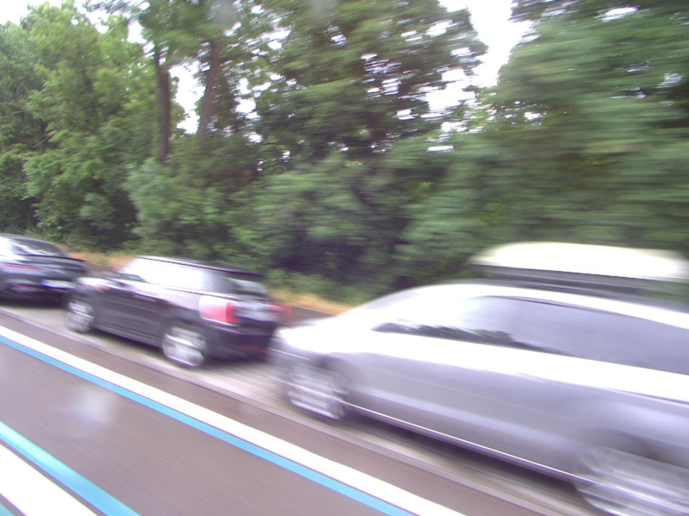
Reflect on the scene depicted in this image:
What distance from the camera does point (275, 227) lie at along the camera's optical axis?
13156 millimetres

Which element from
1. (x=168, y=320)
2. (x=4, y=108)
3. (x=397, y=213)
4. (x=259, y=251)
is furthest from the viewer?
(x=4, y=108)

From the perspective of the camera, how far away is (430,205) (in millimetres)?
10987

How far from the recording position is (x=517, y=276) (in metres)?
3.97

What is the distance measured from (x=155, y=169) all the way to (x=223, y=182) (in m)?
3.10

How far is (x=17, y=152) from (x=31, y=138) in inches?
71.0

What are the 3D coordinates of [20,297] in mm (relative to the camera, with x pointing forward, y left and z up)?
(8164, 6336, -749)

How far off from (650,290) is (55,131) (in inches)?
948

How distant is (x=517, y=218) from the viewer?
8396 millimetres

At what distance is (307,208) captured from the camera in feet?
37.5

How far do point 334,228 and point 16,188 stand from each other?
64.1 feet

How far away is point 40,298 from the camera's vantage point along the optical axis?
823cm

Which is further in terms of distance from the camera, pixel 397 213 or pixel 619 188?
pixel 397 213

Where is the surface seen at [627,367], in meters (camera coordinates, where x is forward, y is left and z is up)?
(3.14, -2.07, -0.77)

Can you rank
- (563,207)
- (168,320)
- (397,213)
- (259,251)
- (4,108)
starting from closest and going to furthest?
(168,320) → (563,207) → (397,213) → (259,251) → (4,108)

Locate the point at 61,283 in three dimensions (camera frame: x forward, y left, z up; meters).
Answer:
(8.45, 5.71, -0.50)

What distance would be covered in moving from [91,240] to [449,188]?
17.6 m

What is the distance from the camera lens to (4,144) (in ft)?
77.7

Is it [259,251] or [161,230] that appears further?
[161,230]

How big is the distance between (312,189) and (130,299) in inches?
242

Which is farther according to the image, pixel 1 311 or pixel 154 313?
pixel 1 311

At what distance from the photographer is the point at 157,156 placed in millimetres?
18152

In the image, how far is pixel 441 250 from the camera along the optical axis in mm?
9798
